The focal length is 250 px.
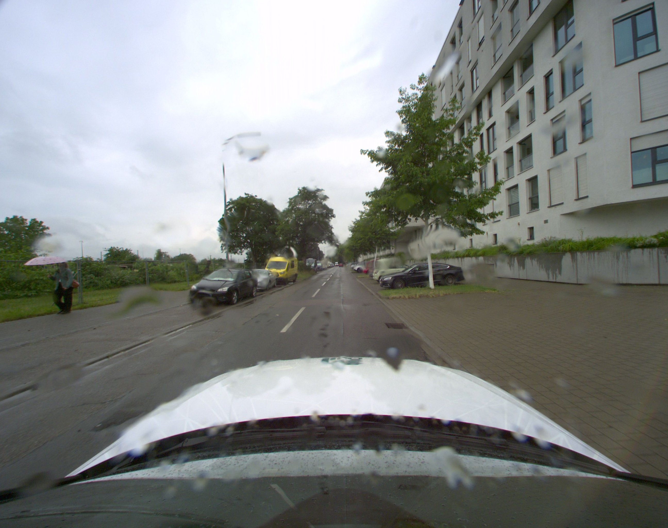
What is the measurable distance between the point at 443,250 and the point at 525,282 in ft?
51.2

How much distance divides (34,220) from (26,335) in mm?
72853

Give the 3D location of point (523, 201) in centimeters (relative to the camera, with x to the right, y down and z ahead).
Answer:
(1313, -426, 1776)

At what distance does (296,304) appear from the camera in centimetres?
978

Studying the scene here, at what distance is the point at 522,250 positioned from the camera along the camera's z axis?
14033mm

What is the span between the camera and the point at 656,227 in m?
12.5

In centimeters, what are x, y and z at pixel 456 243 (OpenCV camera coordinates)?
(1335, -213, 2842)

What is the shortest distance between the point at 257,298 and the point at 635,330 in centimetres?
1286

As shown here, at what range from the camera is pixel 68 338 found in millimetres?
5874

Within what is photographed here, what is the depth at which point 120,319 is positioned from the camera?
804 cm

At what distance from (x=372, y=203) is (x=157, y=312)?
367 inches

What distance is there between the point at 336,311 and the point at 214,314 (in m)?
4.55

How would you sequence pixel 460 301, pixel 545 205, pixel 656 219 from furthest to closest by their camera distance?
pixel 545 205 → pixel 656 219 → pixel 460 301

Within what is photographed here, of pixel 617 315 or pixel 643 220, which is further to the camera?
pixel 643 220

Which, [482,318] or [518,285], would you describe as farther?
[518,285]

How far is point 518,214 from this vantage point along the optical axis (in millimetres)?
18488

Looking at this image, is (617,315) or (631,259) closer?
(617,315)

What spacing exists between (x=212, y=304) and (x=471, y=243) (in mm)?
24207

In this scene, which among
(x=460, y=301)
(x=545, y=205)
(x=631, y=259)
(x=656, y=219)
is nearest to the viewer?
(x=460, y=301)

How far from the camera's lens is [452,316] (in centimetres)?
684

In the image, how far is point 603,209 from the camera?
44.8 feet

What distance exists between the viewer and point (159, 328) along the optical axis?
22.4ft

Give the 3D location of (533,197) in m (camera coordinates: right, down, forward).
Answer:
(13.37, -4.43, 17.16)
